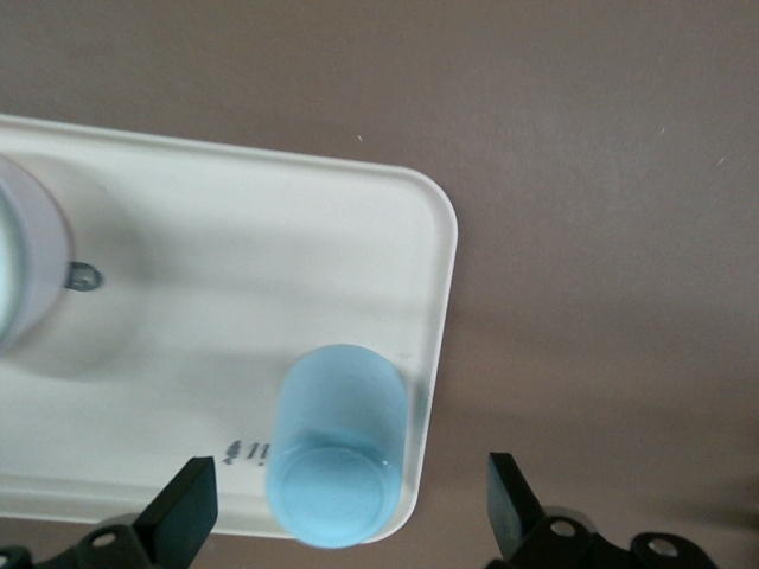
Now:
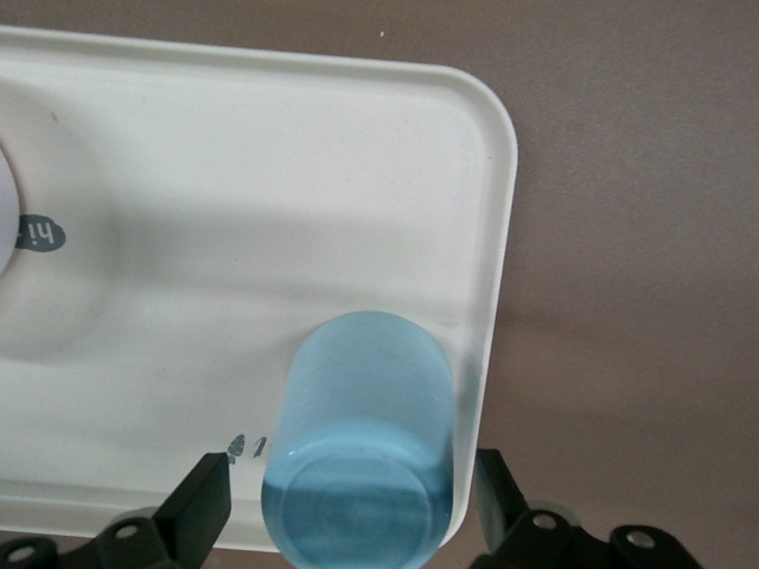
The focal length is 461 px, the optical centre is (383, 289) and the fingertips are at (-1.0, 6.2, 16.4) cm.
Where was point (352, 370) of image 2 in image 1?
[332, 391]
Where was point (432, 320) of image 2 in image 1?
[392, 352]
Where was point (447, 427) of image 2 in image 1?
[402, 435]
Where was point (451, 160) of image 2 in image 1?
[409, 233]
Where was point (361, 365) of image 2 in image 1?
[338, 387]
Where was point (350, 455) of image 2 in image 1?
[328, 454]
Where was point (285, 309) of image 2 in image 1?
[278, 341]
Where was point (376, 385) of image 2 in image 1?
[349, 403]
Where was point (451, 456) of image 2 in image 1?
[401, 454]
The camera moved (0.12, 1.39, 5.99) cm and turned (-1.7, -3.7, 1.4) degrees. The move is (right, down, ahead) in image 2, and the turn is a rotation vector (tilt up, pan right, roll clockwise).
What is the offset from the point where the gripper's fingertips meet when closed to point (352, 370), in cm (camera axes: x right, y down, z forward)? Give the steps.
Same point in image 1: (332, 391)
Lens distortion: small, but the shift is too small to rely on once the turn is undone
Depth ≈ 15.8 cm
Right of the camera = (x - centre x) · depth / focal length = (352 - 383) · 15.8 / 461 = -1.1 cm
Down from the camera = (y - centre y) · depth / focal length = (370 - 289) · 15.8 / 461 = 2.8 cm
Offset = (right, down, depth) - fingertips = (-1.1, 2.8, 15.8) - (-1.0, 6.2, 16.4) = (-0.1, -3.4, -0.6) cm
Is that point where the fingertips would close? no
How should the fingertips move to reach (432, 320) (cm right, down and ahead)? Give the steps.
Same point in image 1: (392, 352)
Lens distortion: small
Corrected for the turn = (392, 352) rotated by (1.7, 3.7, -1.4) degrees = (423, 338)
Shift in y = 338 - 320 = 18 px
Pixels from centre = 338 - 289 = 49 px
Depth = (focal length · move down - pixels from centre · move ahead) / shift = (461 · 1.39 - 49 · 5.99) / 18 = (640.79 - 293.51) / 18 = 347.28 / 18 = 19.3 cm
Right of the camera = (x - centre x) · depth / focal length = (432 - 383) · 19.3 / 461 = 2.1 cm
Down from the camera = (y - centre y) · depth / focal length = (320 - 289) · 19.3 / 461 = 1.3 cm
Offset = (right, down, depth) - fingertips = (2.1, 1.3, 19.3) - (-1.0, 6.2, 16.4) = (3.1, -4.9, 2.9) cm
Is that point where the fingertips would close? no
